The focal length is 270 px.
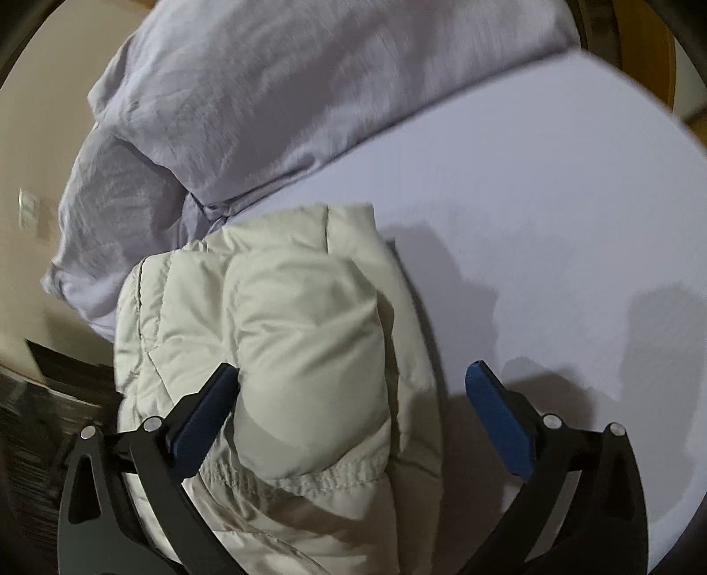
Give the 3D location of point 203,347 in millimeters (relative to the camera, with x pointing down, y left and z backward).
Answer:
(28, 74, -119)

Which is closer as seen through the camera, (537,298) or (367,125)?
(537,298)

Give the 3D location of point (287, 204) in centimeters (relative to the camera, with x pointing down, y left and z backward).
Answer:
(-9.1, 7.0, -27.6)

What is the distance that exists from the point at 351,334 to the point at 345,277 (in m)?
0.025

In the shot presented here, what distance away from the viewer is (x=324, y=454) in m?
0.076

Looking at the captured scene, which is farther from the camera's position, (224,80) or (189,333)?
(224,80)

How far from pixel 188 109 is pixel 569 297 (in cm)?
34.0

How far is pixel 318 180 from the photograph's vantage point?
260 millimetres

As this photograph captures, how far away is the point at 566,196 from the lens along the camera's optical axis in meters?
0.121

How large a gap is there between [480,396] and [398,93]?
0.242 m

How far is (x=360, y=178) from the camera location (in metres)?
0.226

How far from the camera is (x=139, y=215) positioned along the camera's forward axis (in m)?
0.315

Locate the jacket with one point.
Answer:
[283,319]

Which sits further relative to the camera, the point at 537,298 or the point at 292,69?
the point at 292,69

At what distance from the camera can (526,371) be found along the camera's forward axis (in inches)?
4.39

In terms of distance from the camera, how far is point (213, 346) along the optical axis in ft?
0.388

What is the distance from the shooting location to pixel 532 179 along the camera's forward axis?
137 millimetres

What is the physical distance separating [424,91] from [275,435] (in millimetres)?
272
